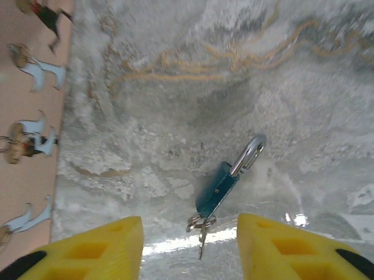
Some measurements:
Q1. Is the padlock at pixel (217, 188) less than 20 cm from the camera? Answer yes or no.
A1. yes

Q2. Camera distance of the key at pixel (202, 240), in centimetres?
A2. 13.7 cm

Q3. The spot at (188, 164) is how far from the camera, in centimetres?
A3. 13.2 cm

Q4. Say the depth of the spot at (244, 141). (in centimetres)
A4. 12.6 cm

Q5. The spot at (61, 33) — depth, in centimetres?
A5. 12.6 cm

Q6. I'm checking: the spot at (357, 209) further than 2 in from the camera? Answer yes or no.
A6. yes

